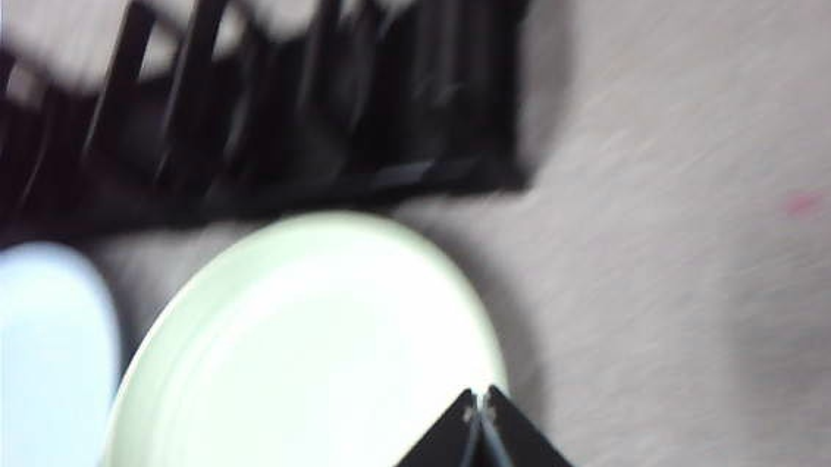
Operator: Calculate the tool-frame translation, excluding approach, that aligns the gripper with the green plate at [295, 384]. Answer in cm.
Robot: Left by 8.8 centimetres, down by 8.8 centimetres.
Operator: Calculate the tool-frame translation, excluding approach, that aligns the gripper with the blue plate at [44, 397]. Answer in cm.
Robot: Left by 24.7 centimetres, down by 12.7 centimetres.
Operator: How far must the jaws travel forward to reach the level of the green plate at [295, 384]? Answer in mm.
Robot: 159 millimetres.
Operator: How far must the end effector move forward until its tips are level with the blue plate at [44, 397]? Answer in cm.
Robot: 21.2 centimetres.
